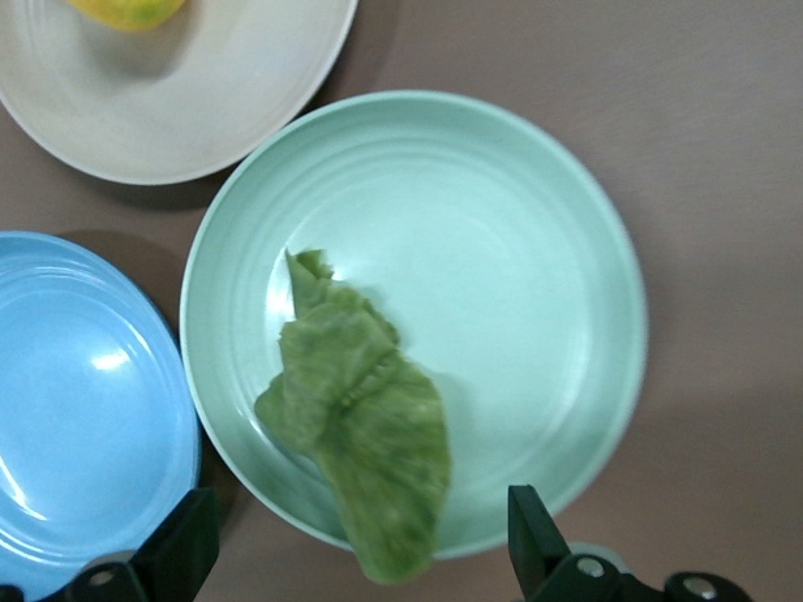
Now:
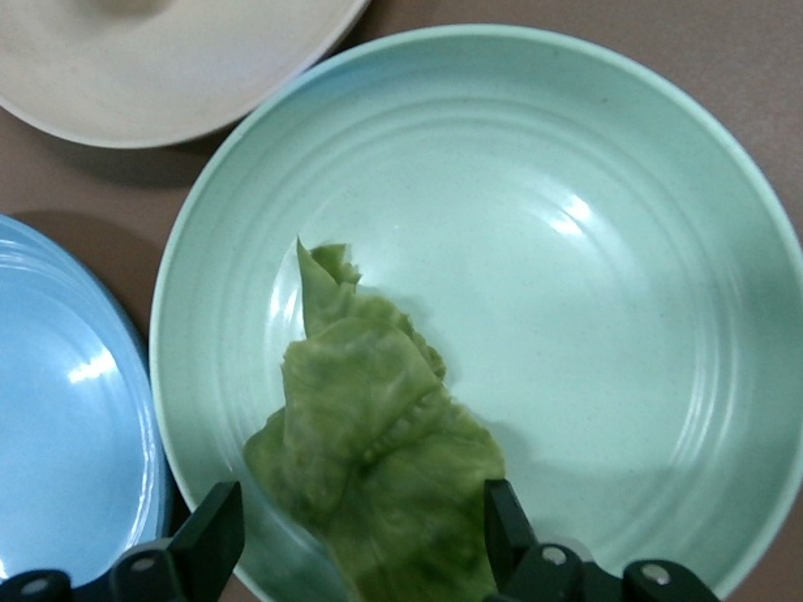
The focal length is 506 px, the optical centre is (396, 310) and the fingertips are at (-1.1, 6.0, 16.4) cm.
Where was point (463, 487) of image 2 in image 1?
[412, 418]
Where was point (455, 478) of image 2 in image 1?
[406, 412]
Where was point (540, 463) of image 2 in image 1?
[469, 400]
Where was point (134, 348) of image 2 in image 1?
[167, 335]
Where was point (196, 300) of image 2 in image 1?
[212, 296]
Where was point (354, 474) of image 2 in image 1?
[335, 414]
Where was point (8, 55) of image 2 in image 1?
[51, 111]
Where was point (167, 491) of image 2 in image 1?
[197, 439]
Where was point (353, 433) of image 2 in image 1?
[333, 384]
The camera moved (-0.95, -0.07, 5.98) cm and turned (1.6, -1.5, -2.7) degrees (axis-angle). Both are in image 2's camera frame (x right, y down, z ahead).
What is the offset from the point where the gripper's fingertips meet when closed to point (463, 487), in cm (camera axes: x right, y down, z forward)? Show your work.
Match in image 1: (412, 418)
Lens distortion: small
With the camera's turn undone = (412, 418) rotated by (-1.6, 1.5, 2.7) degrees = (420, 434)
Disparity in y = 434 - 487 = -53 px
Pixels from centre = 434 - 310 = 124 px
Depth = (focal length * move down - pixels from centre * move ahead) / disparity = (506 * (-0.07) - 124 * 5.98) / (-53) = (-35.42 - 741.52) / (-53) = -776.94 / (-53) = 14.7 cm
Right of the camera = (x - centre x) * depth / focal length = (463 - 396) * 14.7 / 506 = 1.9 cm
Down from the camera = (y - centre y) * depth / focal length = (487 - 310) * 14.7 / 506 = 5.1 cm
From the fingertips = (right, down, depth) - fingertips = (1.9, 5.1, 14.7) - (-1.1, 6.0, 16.4) = (3.0, -0.9, -1.7) cm
Would closing now pinch that exact spot? maybe
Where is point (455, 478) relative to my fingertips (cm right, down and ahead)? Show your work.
Match in image 1: (406, 412)
Lens distortion: small
With the camera's turn undone = (406, 412) rotated by (-1.6, 1.5, 2.7) degrees = (414, 428)
Disparity in y = 428 - 478 = -50 px
Pixels from centre = 428 - 310 = 118 px
Depth = (focal length * move down - pixels from centre * move ahead) / disparity = (506 * (-0.07) - 118 * 5.98) / (-50) = (-35.42 - 705.64) / (-50) = -741.06 / (-50) = 14.8 cm
Right of the camera = (x - centre x) * depth / focal length = (455 - 396) * 14.8 / 506 = 1.7 cm
Down from the camera = (y - centre y) * depth / focal length = (478 - 310) * 14.8 / 506 = 4.9 cm
From the fingertips = (right, down, depth) - fingertips = (1.7, 4.9, 14.8) - (-1.1, 6.0, 16.4) = (2.8, -1.1, -1.6) cm
Would closing now pinch that exact spot? maybe
